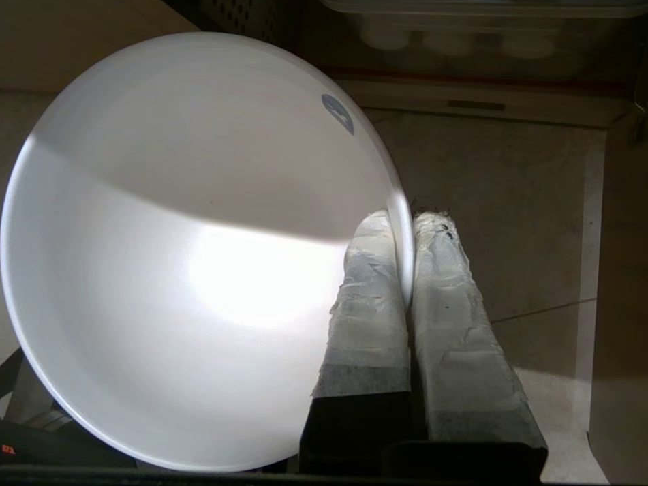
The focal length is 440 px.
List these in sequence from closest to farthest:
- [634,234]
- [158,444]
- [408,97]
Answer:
[158,444] → [634,234] → [408,97]

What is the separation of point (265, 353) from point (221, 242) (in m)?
0.044

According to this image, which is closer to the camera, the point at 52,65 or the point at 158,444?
the point at 158,444

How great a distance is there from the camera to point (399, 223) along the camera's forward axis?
11.2cm

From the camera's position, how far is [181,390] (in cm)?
14.4

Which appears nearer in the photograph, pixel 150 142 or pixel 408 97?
pixel 150 142

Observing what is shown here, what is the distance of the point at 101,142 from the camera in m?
0.140

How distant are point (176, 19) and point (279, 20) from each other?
25.5cm

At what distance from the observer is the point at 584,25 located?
339mm

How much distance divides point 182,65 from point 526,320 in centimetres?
59.4

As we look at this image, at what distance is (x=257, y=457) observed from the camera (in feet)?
0.409

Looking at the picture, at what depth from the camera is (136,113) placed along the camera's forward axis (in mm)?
139

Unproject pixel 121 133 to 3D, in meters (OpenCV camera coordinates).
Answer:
(-0.062, -0.034, 0.141)

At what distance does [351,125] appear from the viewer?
122mm

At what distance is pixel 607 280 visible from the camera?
489mm

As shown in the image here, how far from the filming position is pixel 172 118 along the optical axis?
14.4cm

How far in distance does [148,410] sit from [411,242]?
0.095 m

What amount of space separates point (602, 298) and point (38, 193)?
22.59 inches

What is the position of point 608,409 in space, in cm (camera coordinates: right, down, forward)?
(32.9, 19.4, 47.2)

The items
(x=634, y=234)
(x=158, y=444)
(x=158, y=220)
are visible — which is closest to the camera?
(x=158, y=444)

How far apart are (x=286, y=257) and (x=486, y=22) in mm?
314

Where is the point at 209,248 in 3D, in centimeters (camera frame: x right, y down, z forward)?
(-4.2, 0.2, 16.5)

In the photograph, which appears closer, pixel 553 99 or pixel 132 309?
pixel 132 309
